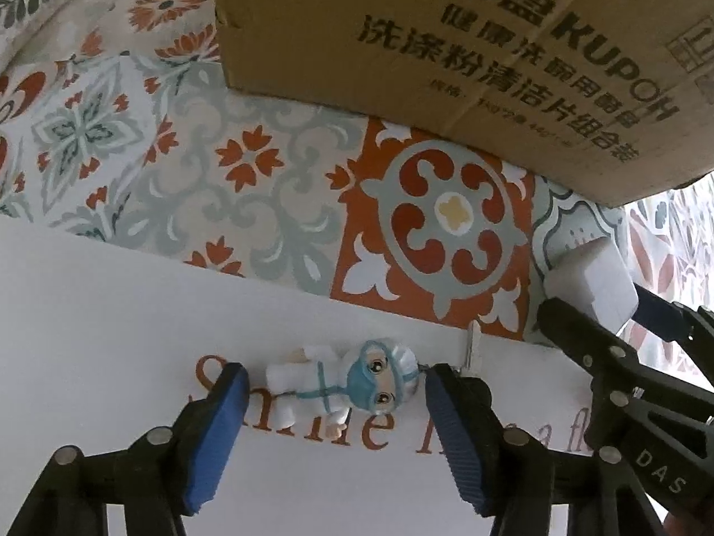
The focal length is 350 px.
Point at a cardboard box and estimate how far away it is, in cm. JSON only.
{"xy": [576, 40], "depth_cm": 6.7}
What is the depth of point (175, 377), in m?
0.118
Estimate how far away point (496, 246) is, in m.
0.148
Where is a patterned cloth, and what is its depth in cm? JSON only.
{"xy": [114, 131], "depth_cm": 12.6}
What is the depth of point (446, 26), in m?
0.082
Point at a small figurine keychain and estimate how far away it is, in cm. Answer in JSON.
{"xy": [376, 375], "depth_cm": 10.6}
